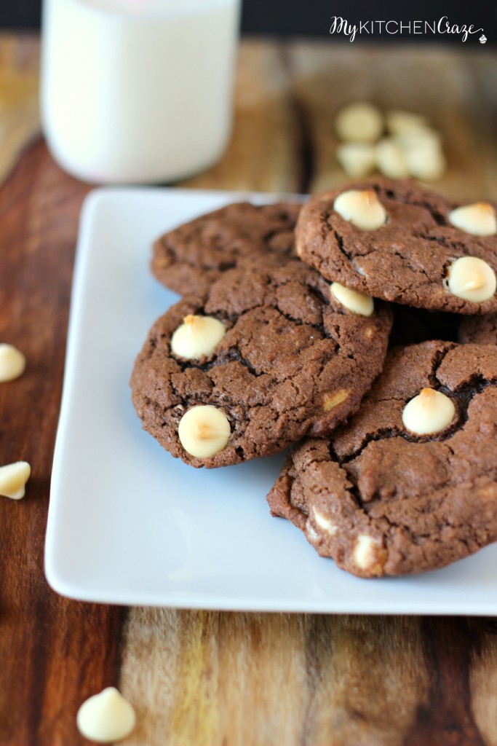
[request] How much is the width of the white chocolate chip at pixel [428, 412], in centimetres?
[reply] Approximately 1.3 centimeters.
[request] What's the depth of the white chocolate chip at pixel [428, 412] in this frame, in centimetres?
[reply] Approximately 31.5 centimeters.
[request] How long would a straight line from the white chocolate chip at pixel [428, 412] to the chocolate cookie at pixel [256, 365] be, in centimetres?
[reply] Approximately 4.5 centimeters.
[request] Need to know how long the chocolate cookie at pixel [256, 365] is before moving on. Report lengths in centimetres.
[reply] Approximately 6.7 centimeters.
